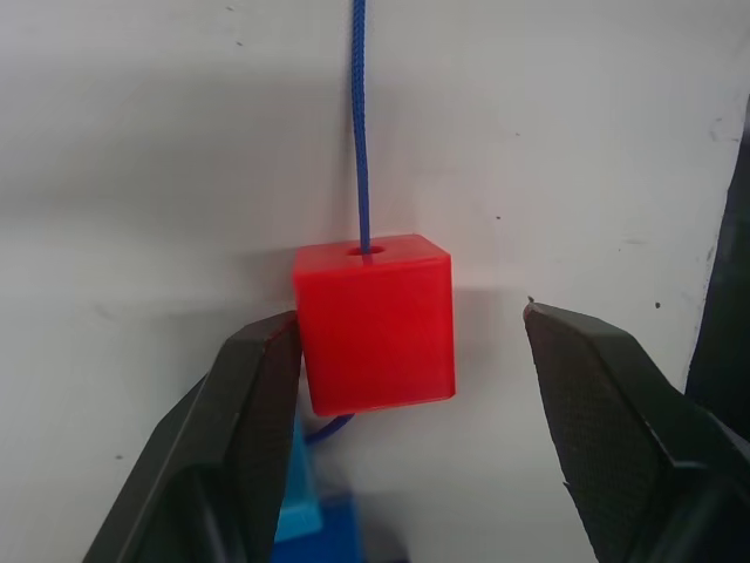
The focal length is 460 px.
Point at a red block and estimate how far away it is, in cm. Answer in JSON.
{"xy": [376, 311], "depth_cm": 8.5}
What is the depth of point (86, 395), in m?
0.108
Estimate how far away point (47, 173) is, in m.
0.094
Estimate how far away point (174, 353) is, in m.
0.109
